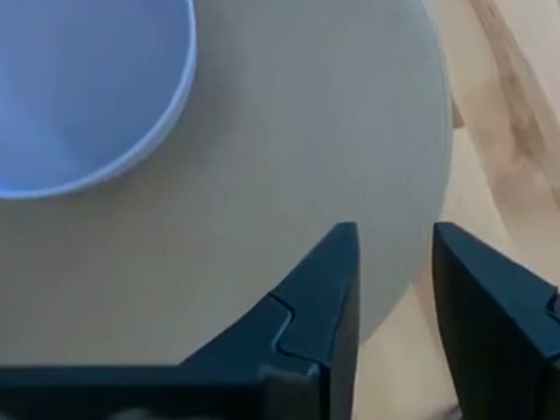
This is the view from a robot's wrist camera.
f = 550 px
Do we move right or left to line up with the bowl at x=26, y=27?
left
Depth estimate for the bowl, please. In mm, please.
305 mm
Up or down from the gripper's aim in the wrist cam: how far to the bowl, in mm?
17 mm up
